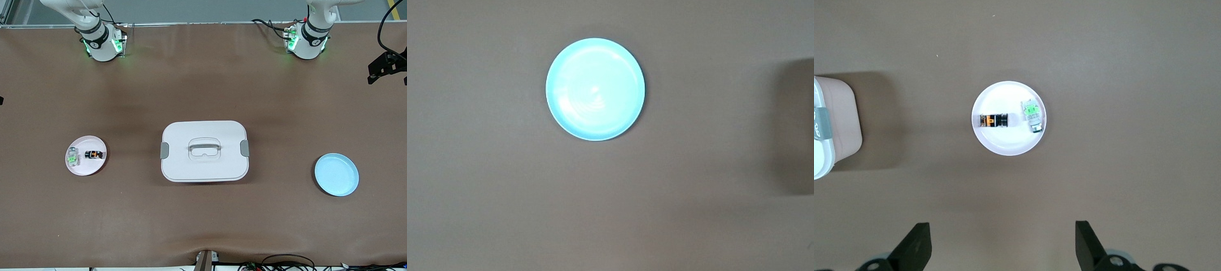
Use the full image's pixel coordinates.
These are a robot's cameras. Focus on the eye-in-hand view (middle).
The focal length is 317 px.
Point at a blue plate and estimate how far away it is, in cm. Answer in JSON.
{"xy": [596, 88], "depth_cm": 59.5}
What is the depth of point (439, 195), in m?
0.65
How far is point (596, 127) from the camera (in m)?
0.61
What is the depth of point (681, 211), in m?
0.64
